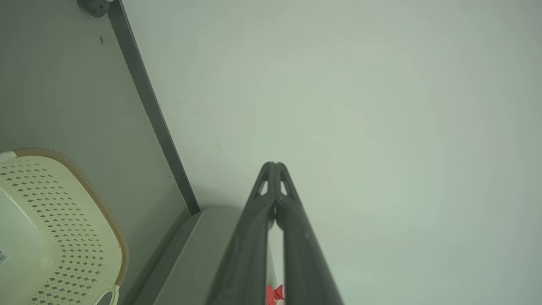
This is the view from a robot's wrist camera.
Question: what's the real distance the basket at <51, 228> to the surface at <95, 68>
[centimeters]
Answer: 39.0 cm

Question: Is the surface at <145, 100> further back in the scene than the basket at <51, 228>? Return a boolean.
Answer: True

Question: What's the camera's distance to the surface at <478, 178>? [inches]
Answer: 23.6 in

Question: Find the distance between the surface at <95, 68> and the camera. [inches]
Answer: 19.5 in

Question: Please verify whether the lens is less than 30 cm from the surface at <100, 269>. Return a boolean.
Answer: False

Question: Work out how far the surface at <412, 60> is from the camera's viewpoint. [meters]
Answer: 0.481 m

